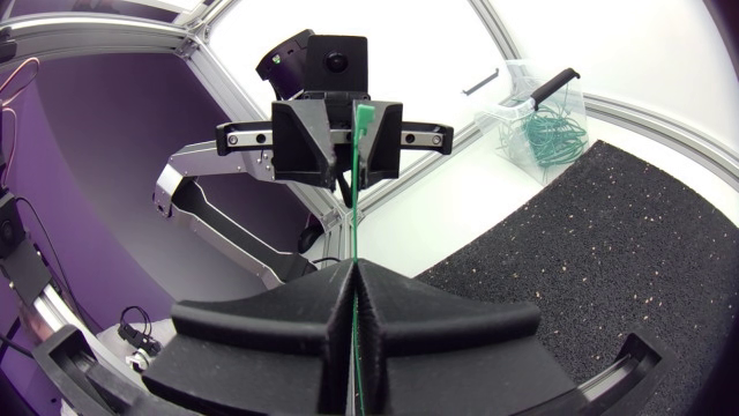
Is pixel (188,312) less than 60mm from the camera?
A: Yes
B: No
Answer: A
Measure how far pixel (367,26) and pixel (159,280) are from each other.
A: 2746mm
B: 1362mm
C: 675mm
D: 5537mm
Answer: B
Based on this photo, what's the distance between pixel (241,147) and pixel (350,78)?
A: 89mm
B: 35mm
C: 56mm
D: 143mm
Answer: A
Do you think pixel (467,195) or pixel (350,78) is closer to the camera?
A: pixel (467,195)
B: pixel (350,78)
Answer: B
